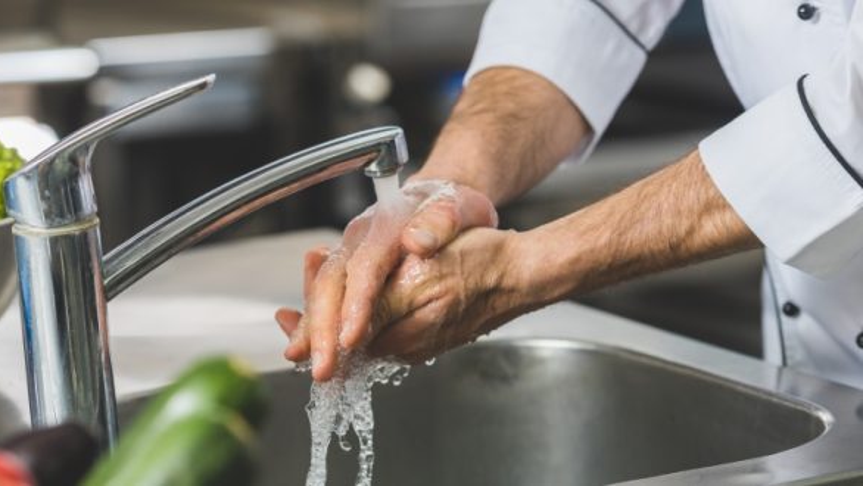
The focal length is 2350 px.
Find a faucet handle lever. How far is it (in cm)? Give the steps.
Position in the image: (71, 165)
Endpoints: (12, 217), (212, 74)
Span in pixels = sqrt((212 - 12)**2 + (217 - 74)**2) = 246 px
Physical span ~ 14.7 cm
Depth = focal length * physical span / span in pixels = 2350 * 14.7 / 246 = 140.4 cm
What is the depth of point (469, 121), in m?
1.983
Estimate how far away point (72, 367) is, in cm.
144.8
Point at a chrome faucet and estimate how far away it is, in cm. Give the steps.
Position in the image: (97, 279)
Endpoints: (24, 326), (398, 128)
Span in pixels = sqrt((398 - 24)**2 + (326 - 128)**2) = 423 px
Physical span ~ 26.0 cm
Depth = focal length * physical span / span in pixels = 2350 * 26.0 / 423 = 144.4 cm
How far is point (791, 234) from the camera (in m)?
1.632
